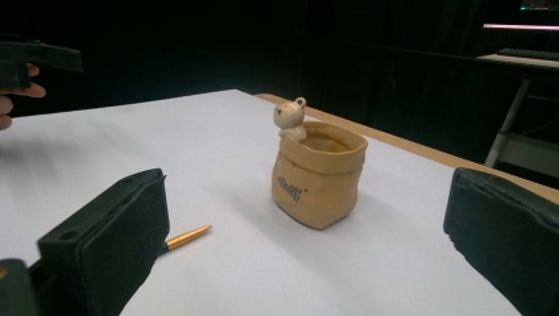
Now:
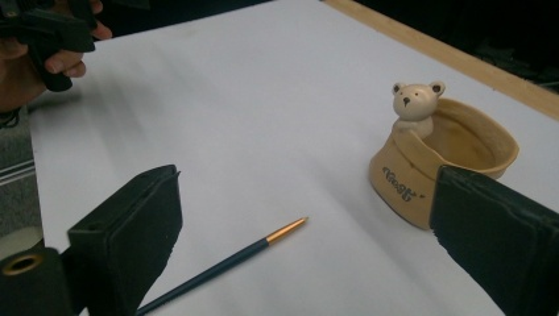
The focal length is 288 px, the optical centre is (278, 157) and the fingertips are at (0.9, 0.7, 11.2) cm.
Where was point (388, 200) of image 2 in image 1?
[286, 209]
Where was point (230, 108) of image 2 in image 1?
[152, 157]
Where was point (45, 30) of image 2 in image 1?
out of view
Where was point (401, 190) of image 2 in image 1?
[291, 191]
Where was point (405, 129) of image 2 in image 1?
[284, 136]
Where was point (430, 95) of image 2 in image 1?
[296, 107]
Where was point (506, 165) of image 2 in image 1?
[361, 148]
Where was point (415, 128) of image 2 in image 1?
[291, 133]
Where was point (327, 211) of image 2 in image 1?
[231, 222]
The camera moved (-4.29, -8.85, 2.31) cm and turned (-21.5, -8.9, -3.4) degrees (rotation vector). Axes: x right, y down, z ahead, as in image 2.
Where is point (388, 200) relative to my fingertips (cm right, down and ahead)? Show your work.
Same point in image 1: (286, 209)
Lens distortion: small
Without the rotation = (286, 209) rotated by (21.5, 8.9, 3.4) degrees = (332, 101)
Parallax in y = 101 - 200 = -99 px
Pixels from centre = 101 - 157 = -56 px
Depth = (focal length * move down - pixels from centre * move ahead) / parallax = (288 * (-8.85) - (-56) * 2.31) / (-99) = (-2548.8 - (-129.36)) / (-99) = -2419.44 / (-99) = 24.4 cm
Right of the camera = (x - centre x) * depth / focal length = (388 - 278) * 24.4 / 288 = 9.3 cm
Down from the camera = (y - centre y) * depth / focal length = (200 - 157) * 24.4 / 288 = 3.6 cm
From the fingertips = (right, down, depth) - fingertips = (9.3, 3.6, 24.4) - (0.9, 0.7, 11.2) = (8.4, 2.9, 13.2) cm
Between the fingers? no
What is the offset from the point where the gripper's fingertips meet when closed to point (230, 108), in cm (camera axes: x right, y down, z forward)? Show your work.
Same point in image 1: (152, 157)
Lens distortion: small
Without the rotation = (152, 157) rotated by (21.5, 8.9, 3.4) degrees = (199, 40)
Parallax in y = 40 - 108 = -68 px
Pixels from centre = 40 - 157 = -117 px
Depth = (focal length * move down - pixels from centre * move ahead) / parallax = (288 * (-8.85) - (-117) * 2.31) / (-68) = (-2548.8 - (-270.27)) / (-68) = -2278.53 / (-68) = 33.5 cm
Right of the camera = (x - centre x) * depth / focal length = (230 - 278) * 33.5 / 288 = -5.6 cm
Down from the camera = (y - centre y) * depth / focal length = (108 - 157) * 33.5 / 288 = -5.7 cm
From the fingertips = (right, down, depth) - fingertips = (-5.6, -5.7, 33.5) - (0.9, 0.7, 11.2) = (-6.5, -6.4, 22.3) cm
Between the fingers? no
